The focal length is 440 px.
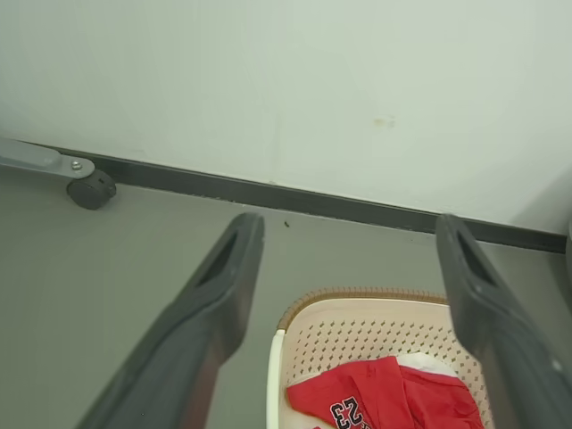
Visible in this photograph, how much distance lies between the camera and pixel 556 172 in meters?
0.660

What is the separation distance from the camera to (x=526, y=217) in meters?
0.730

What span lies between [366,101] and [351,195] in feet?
0.578

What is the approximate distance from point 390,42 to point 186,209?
404 millimetres

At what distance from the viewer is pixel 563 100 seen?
0.577 m

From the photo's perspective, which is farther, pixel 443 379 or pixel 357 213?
pixel 357 213

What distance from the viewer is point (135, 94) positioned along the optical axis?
63.4 cm

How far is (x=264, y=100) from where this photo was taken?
2.046 ft

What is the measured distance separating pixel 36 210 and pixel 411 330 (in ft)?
1.833

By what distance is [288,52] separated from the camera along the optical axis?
0.574 metres

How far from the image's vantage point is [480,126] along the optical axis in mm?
618

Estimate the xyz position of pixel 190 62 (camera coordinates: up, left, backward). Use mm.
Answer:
(206, 126, -597)

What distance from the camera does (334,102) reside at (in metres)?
0.616

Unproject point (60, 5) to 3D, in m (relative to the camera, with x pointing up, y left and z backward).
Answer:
(0.261, 0.279, -0.561)

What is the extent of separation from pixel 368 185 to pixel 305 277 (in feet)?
0.621

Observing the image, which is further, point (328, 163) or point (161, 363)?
point (328, 163)

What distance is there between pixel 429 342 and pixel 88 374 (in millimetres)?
399

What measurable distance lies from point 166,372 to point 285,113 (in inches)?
23.30

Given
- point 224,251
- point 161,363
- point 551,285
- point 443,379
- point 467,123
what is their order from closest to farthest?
point 161,363, point 224,251, point 443,379, point 467,123, point 551,285

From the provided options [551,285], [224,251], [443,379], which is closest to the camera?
[224,251]

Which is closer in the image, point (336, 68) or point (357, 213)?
point (336, 68)

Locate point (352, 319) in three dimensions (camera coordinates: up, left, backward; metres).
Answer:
(-0.121, -0.078, -0.485)

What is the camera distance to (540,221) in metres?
0.732
